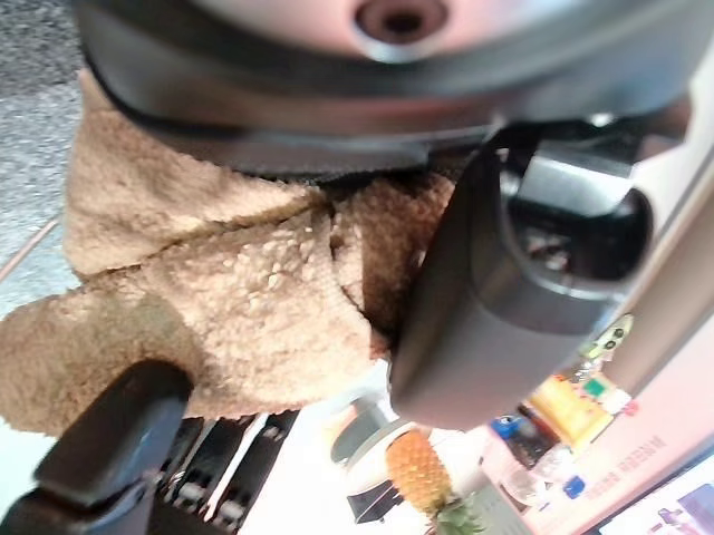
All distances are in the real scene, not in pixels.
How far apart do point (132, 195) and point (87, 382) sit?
0.069 metres

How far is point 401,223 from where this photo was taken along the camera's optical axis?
75 mm

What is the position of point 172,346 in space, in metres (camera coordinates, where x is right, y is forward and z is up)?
(-0.058, 0.097, -0.018)

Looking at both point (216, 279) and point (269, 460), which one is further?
point (269, 460)

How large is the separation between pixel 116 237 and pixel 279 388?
5.9 centimetres

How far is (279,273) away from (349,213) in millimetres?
21

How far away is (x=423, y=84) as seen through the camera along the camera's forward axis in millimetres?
46

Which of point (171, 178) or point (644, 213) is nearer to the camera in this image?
point (644, 213)

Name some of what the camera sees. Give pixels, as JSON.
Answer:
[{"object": "cloth", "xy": [222, 300]}]

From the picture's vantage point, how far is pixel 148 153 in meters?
0.073

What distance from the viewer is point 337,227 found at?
75 mm

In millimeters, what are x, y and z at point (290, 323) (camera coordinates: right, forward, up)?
(-20, 79, -10)

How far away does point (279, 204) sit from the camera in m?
0.074

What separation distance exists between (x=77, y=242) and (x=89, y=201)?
0.68 inches

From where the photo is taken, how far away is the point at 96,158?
76 mm

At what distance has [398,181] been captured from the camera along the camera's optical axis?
7.4 centimetres

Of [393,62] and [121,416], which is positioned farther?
[121,416]

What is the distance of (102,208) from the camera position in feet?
0.265
